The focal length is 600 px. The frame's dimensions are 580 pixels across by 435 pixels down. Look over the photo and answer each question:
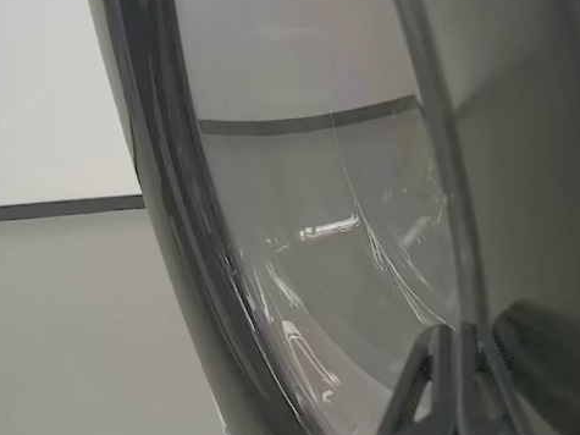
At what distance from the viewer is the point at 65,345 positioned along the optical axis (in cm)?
108.2

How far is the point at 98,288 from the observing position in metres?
1.23

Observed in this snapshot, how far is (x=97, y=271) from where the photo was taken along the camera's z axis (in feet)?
4.25

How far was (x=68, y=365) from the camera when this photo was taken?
1020 mm

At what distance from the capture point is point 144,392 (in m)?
0.91

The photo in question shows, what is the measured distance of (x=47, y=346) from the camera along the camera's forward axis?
1.08 metres

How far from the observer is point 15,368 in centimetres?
103.8

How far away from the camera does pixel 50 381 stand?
98.1cm
